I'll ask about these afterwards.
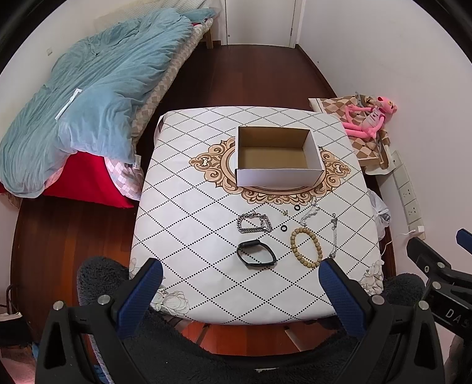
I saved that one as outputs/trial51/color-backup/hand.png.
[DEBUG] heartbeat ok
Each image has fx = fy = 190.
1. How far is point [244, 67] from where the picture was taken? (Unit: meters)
1.540 m from the camera.
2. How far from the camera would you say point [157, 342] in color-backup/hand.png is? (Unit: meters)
0.224 m from the camera.
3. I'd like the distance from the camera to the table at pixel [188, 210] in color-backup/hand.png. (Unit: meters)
0.399 m or so.
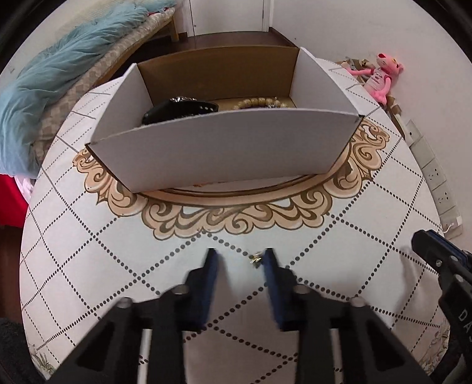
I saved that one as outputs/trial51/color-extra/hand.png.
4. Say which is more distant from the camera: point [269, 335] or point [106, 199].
The farther one is point [106, 199].
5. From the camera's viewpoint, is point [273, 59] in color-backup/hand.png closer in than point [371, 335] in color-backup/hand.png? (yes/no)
no
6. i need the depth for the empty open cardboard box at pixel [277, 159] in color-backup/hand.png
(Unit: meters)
About 0.453 m from the camera.
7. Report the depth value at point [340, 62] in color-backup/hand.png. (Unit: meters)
Maybe 1.029 m.
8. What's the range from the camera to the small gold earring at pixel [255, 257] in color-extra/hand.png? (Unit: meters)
0.125 m or so.
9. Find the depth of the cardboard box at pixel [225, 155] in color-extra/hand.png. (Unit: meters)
Close to 0.123 m.
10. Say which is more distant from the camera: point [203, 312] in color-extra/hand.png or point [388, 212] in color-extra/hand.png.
Point [388, 212] in color-extra/hand.png is the more distant one.
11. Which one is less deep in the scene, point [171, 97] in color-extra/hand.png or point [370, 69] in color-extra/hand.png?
That's point [171, 97] in color-extra/hand.png.
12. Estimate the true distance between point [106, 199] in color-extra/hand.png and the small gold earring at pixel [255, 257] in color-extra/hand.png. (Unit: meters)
Estimated: 0.146 m.
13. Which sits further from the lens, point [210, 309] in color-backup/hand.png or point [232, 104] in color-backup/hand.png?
Point [232, 104] in color-backup/hand.png is further away.
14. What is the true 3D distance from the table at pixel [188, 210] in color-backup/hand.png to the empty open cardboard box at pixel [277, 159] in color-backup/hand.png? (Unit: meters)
Best guess: 0.243 m.
